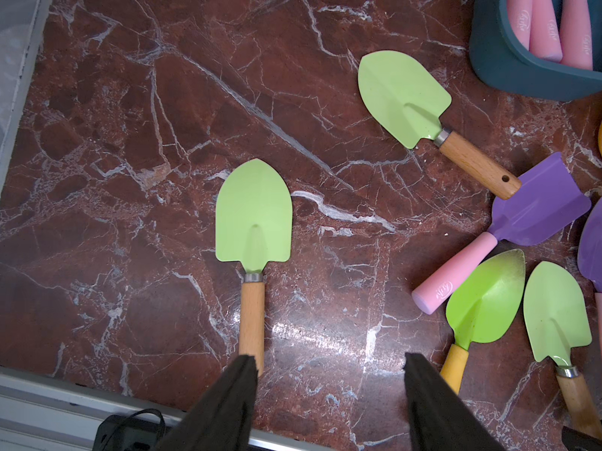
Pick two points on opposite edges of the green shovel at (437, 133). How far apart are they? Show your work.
Physical span ≈ 18.8 cm
Edges: (364, 56), (499, 197)
Span in pixels = √((499 − 364)² + (197 − 56)²) = 195 px
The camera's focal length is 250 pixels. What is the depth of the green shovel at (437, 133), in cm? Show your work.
Depth = focal length × physical span ÷ span in pixels = 250 × 18.8 ÷ 195 = 24.1 cm
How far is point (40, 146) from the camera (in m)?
0.246
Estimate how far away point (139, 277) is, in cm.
25.4
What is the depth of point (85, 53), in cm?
24.6
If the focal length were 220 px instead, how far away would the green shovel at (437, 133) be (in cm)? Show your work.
Depth = focal length × physical span ÷ span in pixels = 220 × 18.8 ÷ 195 = 21.2 cm
